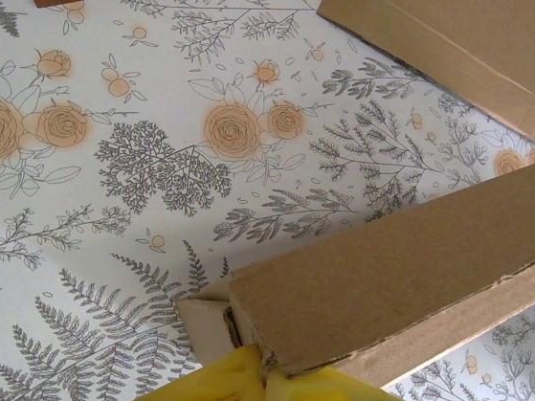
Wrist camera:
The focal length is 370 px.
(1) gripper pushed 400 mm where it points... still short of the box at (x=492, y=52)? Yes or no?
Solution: No
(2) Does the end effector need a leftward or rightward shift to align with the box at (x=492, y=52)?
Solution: right
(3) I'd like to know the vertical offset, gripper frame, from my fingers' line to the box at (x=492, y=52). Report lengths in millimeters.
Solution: 71 up
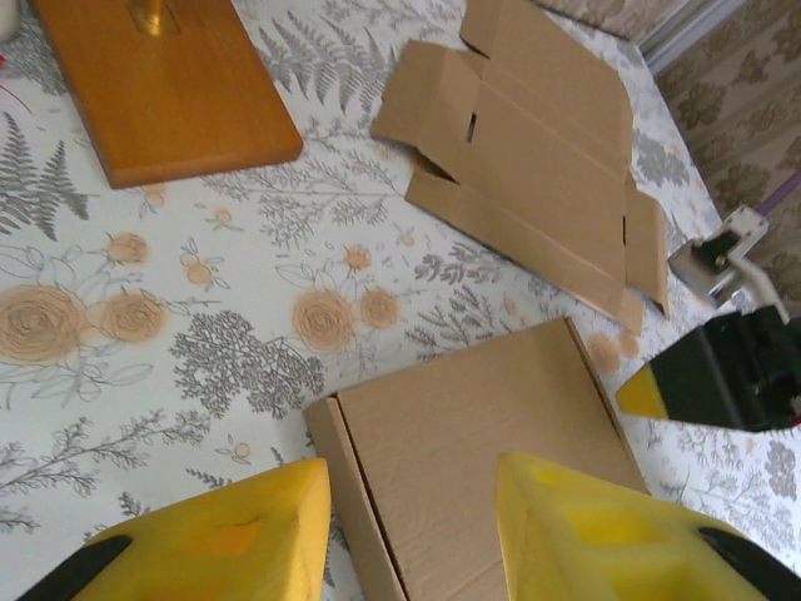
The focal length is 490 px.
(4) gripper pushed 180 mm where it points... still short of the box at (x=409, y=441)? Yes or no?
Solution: No
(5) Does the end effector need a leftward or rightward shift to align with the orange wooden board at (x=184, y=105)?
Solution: left
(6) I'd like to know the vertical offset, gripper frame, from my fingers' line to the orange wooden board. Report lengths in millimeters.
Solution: 50 up
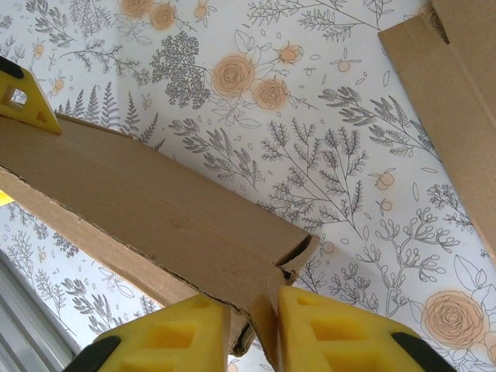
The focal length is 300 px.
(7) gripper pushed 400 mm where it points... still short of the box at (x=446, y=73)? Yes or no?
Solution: No
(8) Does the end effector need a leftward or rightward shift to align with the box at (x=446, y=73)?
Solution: right
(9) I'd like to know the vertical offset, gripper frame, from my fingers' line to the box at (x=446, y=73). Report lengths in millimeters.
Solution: 54 up
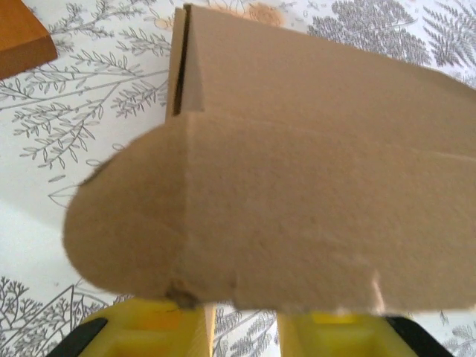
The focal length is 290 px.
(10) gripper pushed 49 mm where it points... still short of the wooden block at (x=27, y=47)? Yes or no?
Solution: Yes
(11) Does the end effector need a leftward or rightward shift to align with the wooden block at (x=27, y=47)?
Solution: left
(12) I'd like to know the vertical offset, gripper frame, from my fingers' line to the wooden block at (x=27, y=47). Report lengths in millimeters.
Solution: 68 up
